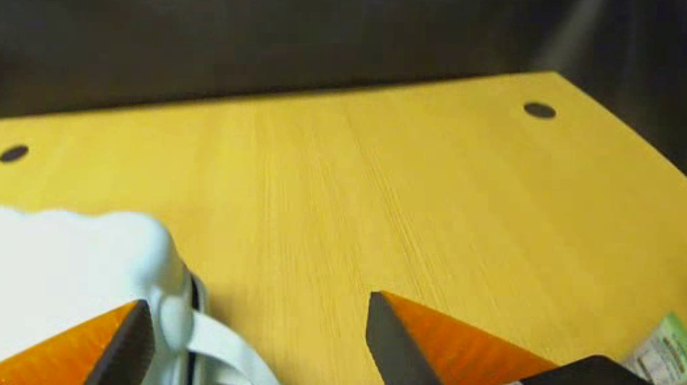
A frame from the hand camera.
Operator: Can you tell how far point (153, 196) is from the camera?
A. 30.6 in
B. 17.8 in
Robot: B
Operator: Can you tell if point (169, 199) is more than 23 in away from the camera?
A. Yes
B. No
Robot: B
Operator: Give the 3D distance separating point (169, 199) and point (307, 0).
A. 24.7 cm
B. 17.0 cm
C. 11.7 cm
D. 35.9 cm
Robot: D
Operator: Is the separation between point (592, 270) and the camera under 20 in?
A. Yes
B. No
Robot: A
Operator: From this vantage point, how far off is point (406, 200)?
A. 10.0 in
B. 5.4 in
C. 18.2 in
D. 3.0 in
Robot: C
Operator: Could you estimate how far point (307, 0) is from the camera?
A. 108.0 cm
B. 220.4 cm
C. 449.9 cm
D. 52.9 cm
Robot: D
